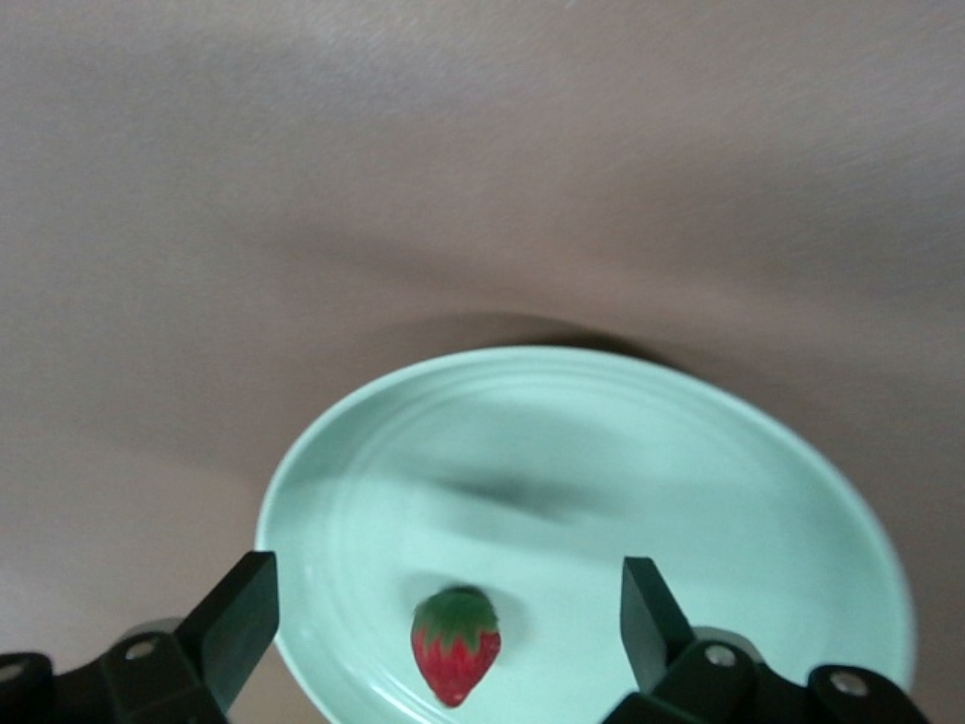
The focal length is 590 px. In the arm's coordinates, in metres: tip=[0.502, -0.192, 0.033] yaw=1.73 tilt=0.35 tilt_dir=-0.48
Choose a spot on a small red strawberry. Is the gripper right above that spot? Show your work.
Small red strawberry: at (457, 640)
Going straight down, the gripper lands at: (478, 515)
Offset right in the picture ≈ -0.006 m
Offset up in the picture ≈ -0.042 m
Picture right, in the arm's axes = (cos(yaw), sin(yaw)) = (cos(1.73), sin(1.73)) = (-0.159, 0.987)
Picture up, in the arm's axes = (-sin(yaw), cos(yaw)) = (-0.987, -0.159)
Move = offset right × picture right + offset up × picture up = -0.006 × (-0.159, 0.987) + (-0.042) × (-0.987, -0.159) = (0.042, 0.001) m
Goal = tip + move = (0.502, -0.192) + (0.042, 0.001) = (0.544, -0.191) m
Distance to move = √(0.042² + 0.001²) = 0.042 m
Lined up (within 0.02 m)? 0.042 ≥ 0.02, so no
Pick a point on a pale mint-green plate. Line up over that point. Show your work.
Pale mint-green plate: at (507, 471)
Going straight down, the gripper lands at: (478, 515)
Offset right in the picture ≈ 0.010 m
Offset up in the picture ≈ 0.019 m
Picture right, in the arm's axes = (cos(yaw), sin(yaw)) = (cos(1.73), sin(1.73)) = (-0.159, 0.987)
Picture up, in the arm's axes = (-sin(yaw), cos(yaw)) = (-0.987, -0.159)
Move = offset right × picture right + offset up × picture up = 0.010 × (-0.159, 0.987) + 0.019 × (-0.987, -0.159) = (-0.020, 0.007) m
Goal = tip + move = (0.502, -0.192) + (-0.020, 0.007) = (0.482, -0.185) m
Distance to move = √((-0.020)² + 0.007²) = 0.021 m
Lined up before moving (within 0.02 m)? 0.021 ≥ 0.02, so no
